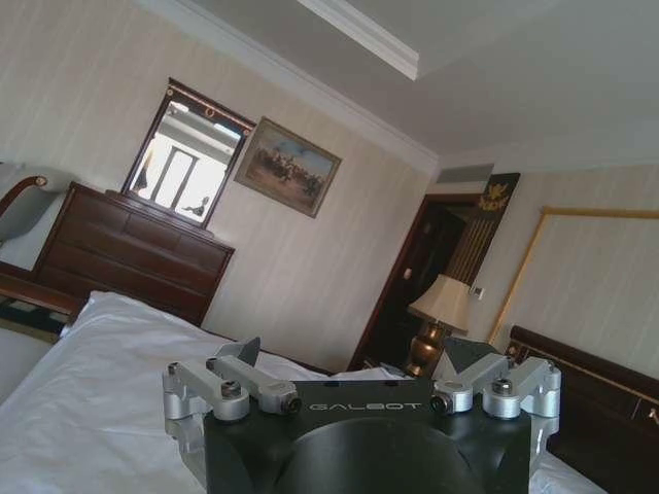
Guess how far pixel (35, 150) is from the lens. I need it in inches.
roughly 114.9 inches
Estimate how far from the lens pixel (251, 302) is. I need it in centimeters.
roughly 362.2 centimeters
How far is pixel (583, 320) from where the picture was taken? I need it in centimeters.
roughly 213.7 centimeters
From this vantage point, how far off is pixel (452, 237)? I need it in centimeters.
roughly 379.7 centimeters
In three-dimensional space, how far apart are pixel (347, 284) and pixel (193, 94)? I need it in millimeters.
roughly 2117 millimeters
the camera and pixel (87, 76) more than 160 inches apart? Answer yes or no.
no
